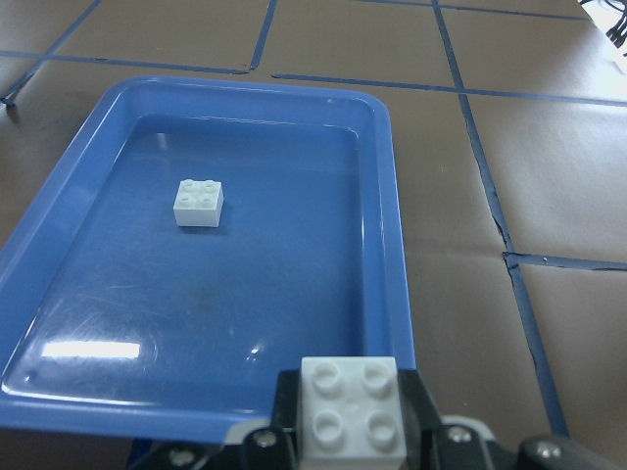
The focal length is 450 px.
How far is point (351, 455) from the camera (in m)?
0.127
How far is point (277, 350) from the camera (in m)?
0.287
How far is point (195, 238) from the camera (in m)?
0.347
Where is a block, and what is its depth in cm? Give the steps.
Pixel: (349, 406)
Edge pixels: (299, 413), (401, 413)
Size in pixels = 401 - 299 = 102 px
Physical size: about 3.1 cm
Depth = focal length * physical size / size in pixels = 450 * 3.1 / 102 = 13.7 cm
